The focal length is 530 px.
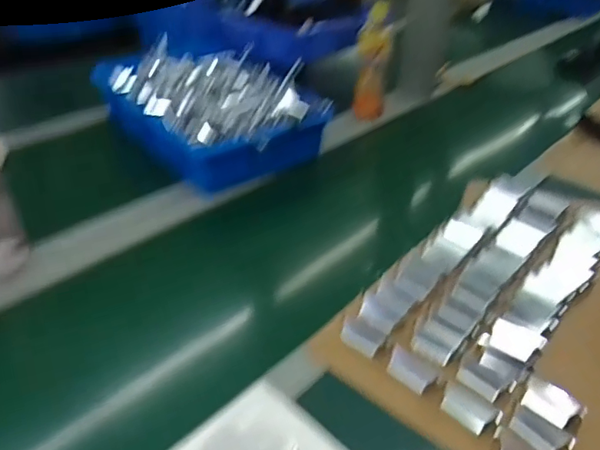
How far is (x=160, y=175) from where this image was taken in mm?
1130

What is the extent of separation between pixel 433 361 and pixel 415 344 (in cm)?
2.8

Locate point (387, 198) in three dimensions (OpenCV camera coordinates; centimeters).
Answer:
(24.0, -7.2, 142.9)

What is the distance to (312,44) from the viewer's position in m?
1.242

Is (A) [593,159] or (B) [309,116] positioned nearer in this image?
(B) [309,116]

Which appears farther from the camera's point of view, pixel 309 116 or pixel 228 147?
pixel 309 116

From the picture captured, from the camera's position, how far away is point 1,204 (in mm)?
694

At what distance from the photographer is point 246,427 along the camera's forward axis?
0.505m

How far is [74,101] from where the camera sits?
1706 millimetres

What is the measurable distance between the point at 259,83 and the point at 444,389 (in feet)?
2.221

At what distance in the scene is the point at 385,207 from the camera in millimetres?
1446

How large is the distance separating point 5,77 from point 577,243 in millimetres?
1563

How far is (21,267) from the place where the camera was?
2.394ft

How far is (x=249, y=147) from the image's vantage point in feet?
2.808

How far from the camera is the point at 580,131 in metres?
1.303

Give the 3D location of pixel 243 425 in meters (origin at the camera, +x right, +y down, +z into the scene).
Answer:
(-0.054, 0.192, 0.506)

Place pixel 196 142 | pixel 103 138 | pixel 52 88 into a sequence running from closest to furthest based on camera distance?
pixel 196 142, pixel 103 138, pixel 52 88

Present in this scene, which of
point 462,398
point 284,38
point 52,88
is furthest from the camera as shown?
point 52,88

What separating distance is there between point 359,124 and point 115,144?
55.3 centimetres

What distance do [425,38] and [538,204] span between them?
63.7 centimetres

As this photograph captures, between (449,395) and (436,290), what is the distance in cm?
16.6

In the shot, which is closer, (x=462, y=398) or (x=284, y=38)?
(x=462, y=398)

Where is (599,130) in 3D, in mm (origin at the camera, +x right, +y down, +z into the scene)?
(735, -231, 1263)
